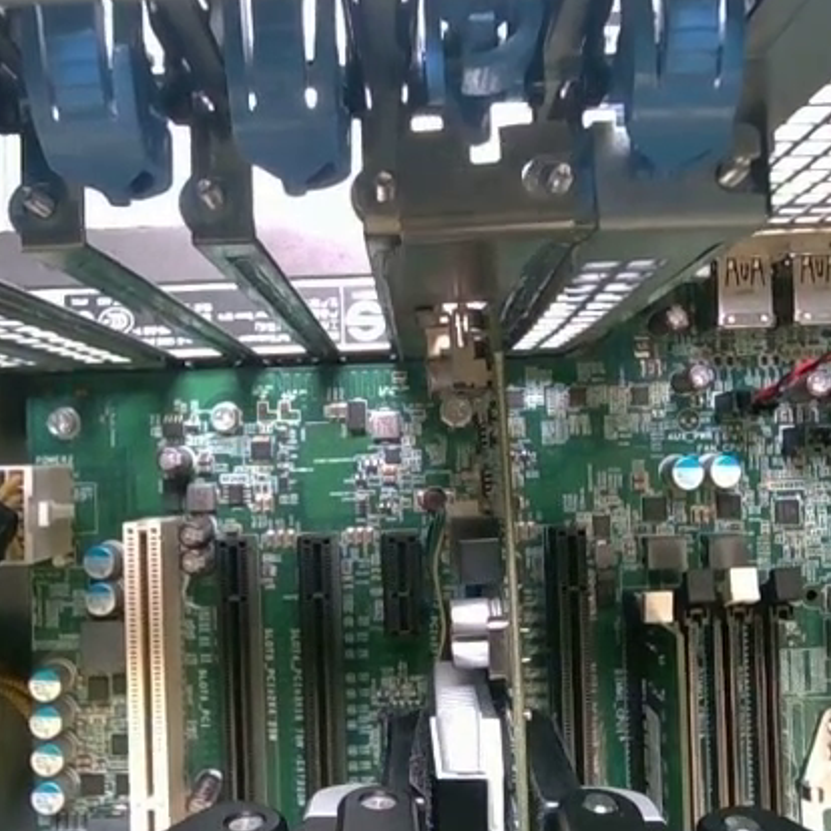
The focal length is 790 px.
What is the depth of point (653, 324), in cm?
19.8
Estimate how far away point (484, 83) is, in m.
0.09
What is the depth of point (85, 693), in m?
0.20
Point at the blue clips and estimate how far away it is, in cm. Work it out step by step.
Location: (278, 99)
Edges: (230, 100), (343, 86)
Span in pixels = sqrt((343 - 230)^2 + (100 - 86)^2) = 114 px
True span ≈ 1.2 cm
Distance = focal length * true span / span in pixels = 790 * 1.2 / 114 = 8.3 cm
